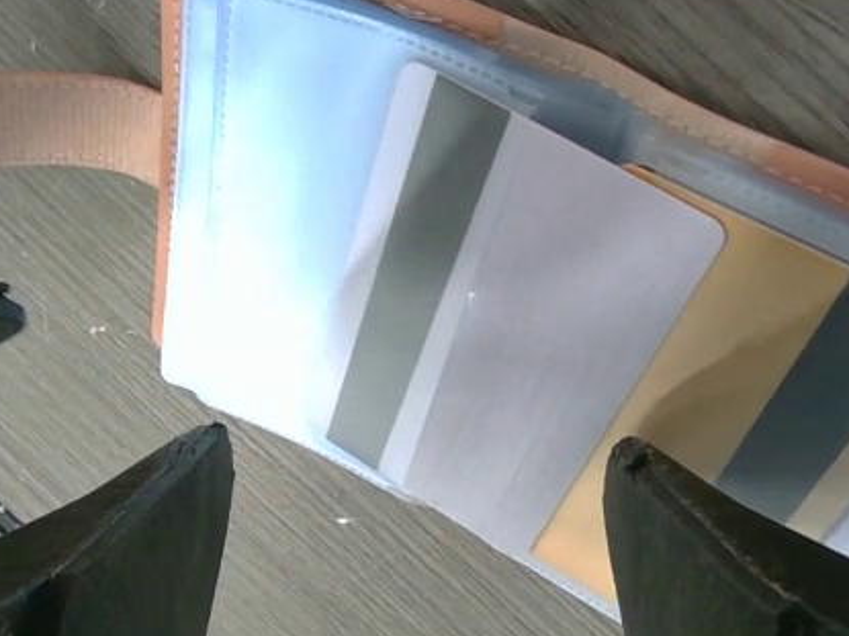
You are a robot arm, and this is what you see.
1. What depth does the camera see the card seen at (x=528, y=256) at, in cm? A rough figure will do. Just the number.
14
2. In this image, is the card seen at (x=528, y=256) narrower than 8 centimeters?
yes
